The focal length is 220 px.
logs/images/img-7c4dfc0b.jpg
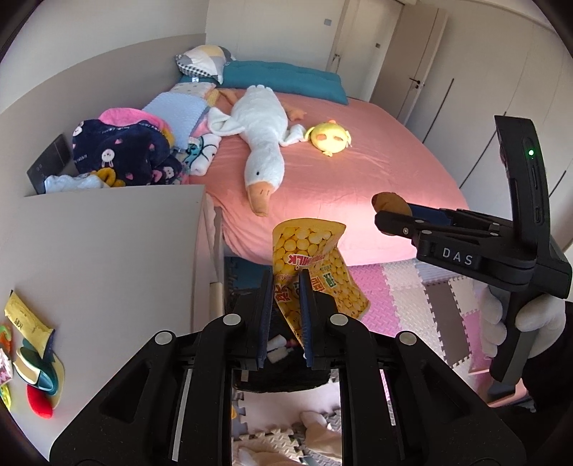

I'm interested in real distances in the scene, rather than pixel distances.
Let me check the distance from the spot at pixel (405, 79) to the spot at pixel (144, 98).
280.1 cm.
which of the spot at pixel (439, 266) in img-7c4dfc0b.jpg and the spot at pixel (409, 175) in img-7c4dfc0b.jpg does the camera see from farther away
The spot at pixel (409, 175) in img-7c4dfc0b.jpg.
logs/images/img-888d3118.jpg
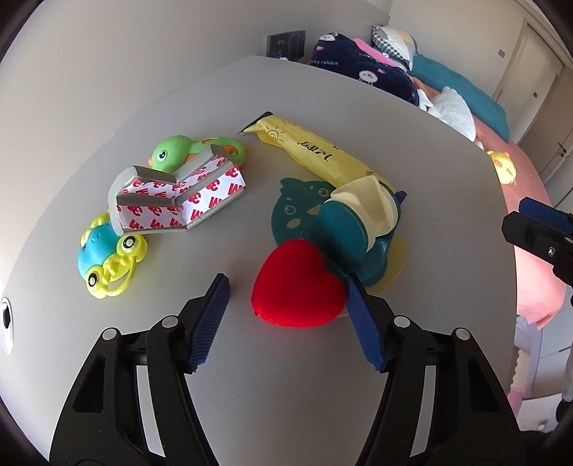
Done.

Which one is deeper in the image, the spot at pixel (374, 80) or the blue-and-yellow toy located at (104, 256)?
The spot at pixel (374, 80).
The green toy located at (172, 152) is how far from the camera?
13.8 cm.
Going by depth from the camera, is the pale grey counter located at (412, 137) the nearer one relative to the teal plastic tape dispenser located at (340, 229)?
No.
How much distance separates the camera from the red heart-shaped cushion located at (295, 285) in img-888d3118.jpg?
10.3 cm.
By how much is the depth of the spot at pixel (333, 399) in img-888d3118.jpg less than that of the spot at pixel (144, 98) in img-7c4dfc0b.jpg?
72.9 cm.
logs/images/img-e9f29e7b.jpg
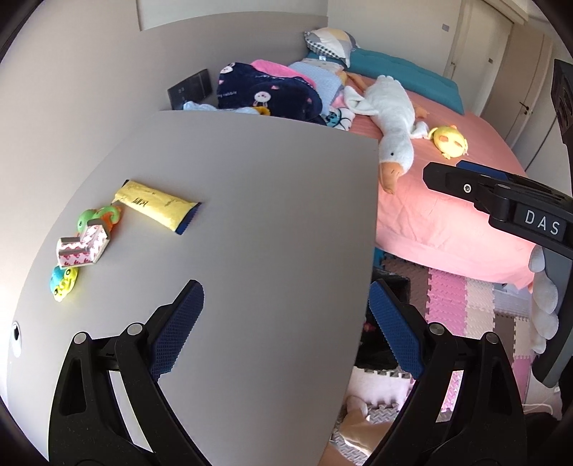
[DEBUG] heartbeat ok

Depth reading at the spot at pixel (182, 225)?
22.2 cm.
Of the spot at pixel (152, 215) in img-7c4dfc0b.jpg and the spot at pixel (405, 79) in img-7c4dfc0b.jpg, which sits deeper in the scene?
The spot at pixel (405, 79) in img-7c4dfc0b.jpg.
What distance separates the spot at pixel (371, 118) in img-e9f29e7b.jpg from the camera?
90.8 cm.
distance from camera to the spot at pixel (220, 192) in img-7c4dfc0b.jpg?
71.9 cm.
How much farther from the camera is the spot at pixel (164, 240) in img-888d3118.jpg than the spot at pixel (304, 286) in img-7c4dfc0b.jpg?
3.0 cm.
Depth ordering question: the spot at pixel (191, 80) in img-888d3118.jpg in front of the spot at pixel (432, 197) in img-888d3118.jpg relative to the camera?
No.
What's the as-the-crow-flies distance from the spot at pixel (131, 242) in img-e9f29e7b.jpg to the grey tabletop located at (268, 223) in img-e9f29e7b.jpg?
17.2 cm.
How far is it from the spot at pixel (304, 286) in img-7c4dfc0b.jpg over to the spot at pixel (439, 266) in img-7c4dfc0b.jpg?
8.7 cm.
